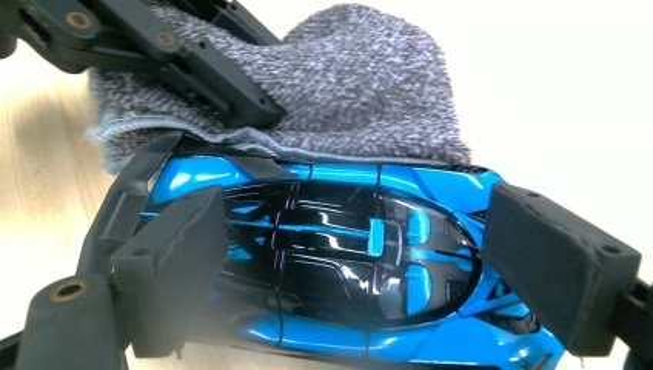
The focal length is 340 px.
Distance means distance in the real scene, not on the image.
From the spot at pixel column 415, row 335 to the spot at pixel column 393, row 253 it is 1 in.
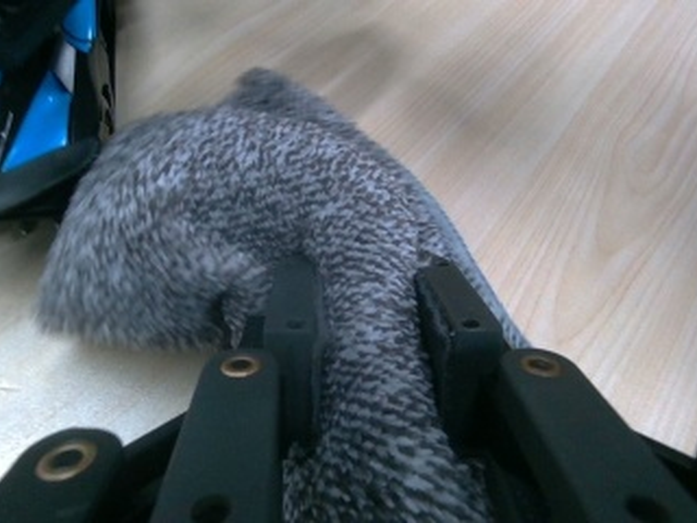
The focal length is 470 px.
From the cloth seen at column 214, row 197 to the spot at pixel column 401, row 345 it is 2 in.
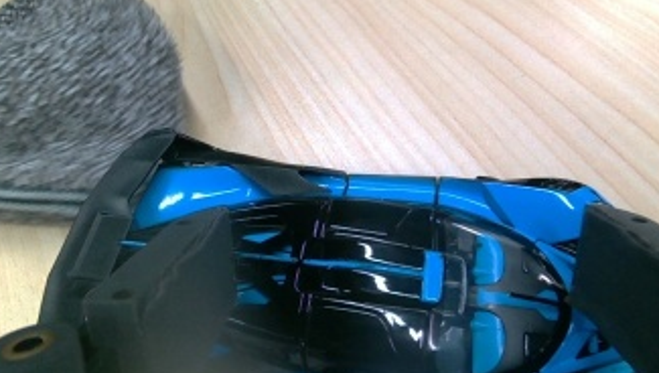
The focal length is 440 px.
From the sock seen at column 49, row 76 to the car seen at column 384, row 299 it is 5 in.
